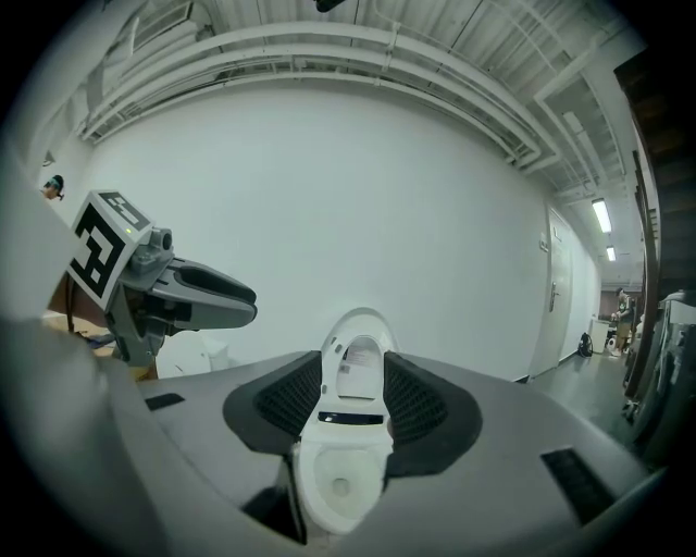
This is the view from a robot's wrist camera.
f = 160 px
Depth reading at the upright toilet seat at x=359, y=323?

799 mm

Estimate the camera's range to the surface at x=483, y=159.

1026 mm

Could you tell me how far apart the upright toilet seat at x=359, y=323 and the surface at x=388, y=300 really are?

210 mm

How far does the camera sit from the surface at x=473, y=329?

961 mm

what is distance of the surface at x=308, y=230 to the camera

838 mm

